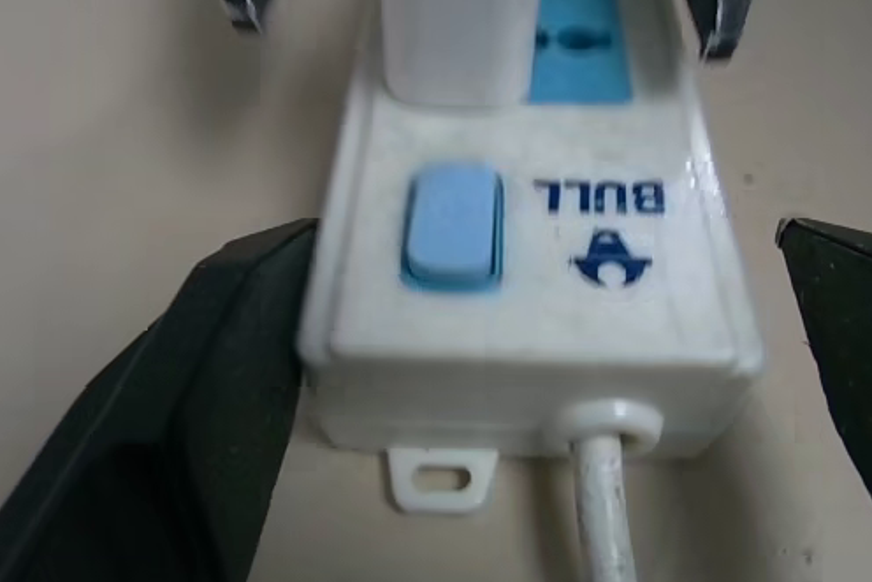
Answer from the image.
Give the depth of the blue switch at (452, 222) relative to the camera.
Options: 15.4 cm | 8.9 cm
8.9 cm

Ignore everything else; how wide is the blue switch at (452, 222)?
1.2 cm.

